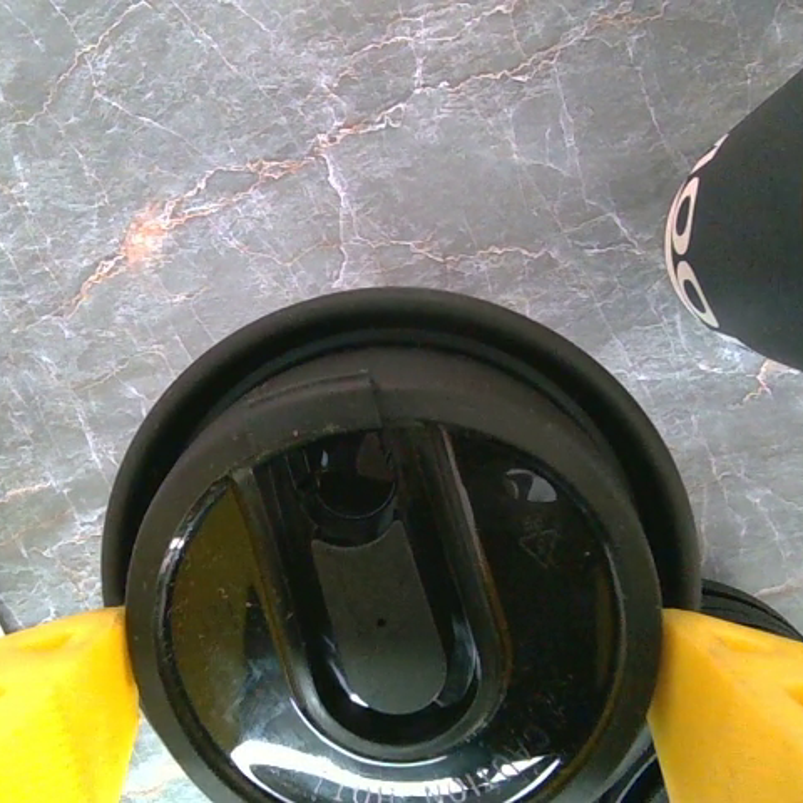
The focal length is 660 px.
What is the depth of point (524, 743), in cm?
8.7
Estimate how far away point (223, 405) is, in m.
0.093
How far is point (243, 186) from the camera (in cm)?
19.8
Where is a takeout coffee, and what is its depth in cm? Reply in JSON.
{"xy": [387, 569], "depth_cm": 8.2}
